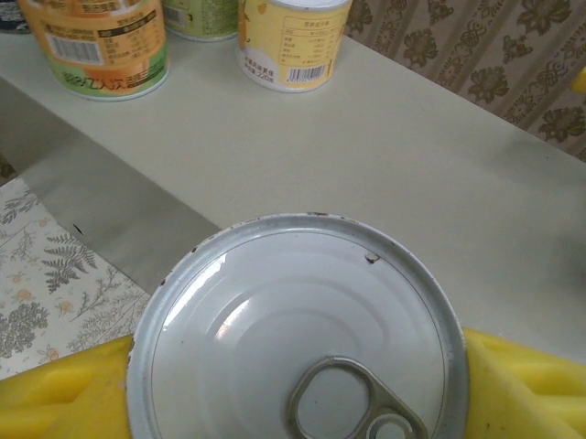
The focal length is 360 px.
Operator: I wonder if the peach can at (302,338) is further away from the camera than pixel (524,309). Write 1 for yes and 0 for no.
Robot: 0
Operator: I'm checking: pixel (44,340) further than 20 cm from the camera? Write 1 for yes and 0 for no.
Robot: 1
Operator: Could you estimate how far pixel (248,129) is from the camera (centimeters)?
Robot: About 23 cm
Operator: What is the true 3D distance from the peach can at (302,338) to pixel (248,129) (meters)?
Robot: About 0.18 m
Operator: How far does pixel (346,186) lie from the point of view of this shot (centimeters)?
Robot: About 22 cm
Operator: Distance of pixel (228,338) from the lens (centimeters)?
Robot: About 8 cm
